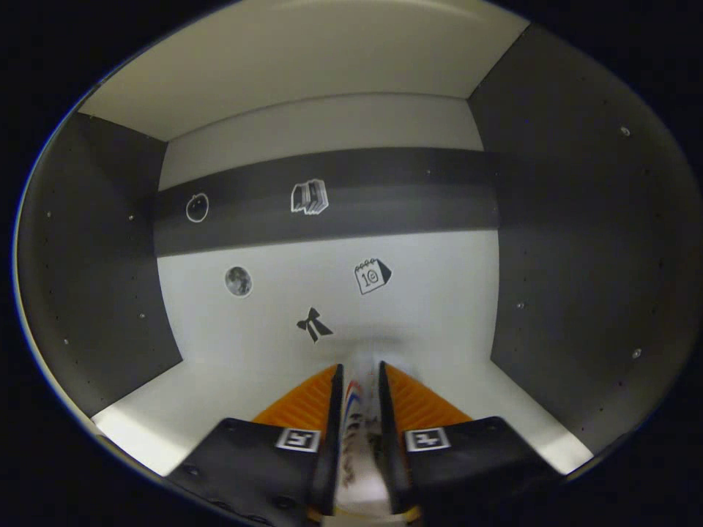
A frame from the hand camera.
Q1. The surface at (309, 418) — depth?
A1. ~7.6 cm.

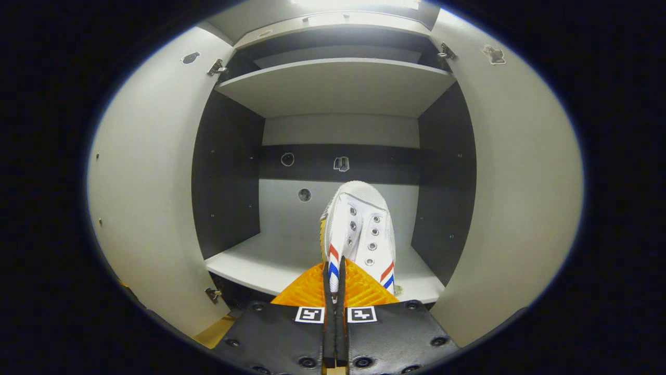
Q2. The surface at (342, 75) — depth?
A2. ~25.1 cm.

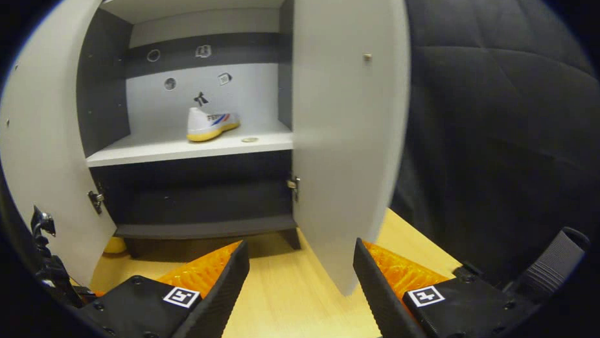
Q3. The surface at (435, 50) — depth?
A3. ~57.2 cm.

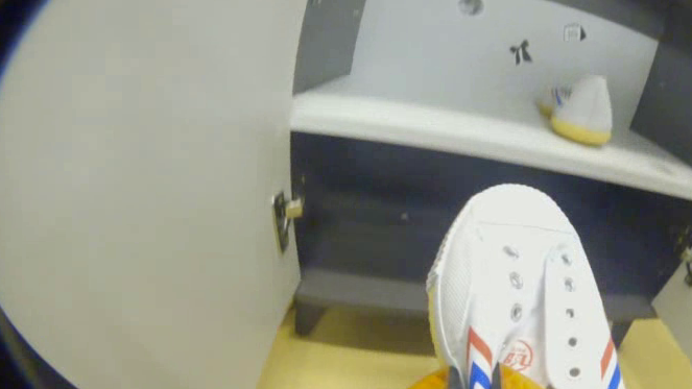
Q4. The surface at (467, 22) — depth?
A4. ~20.3 cm.

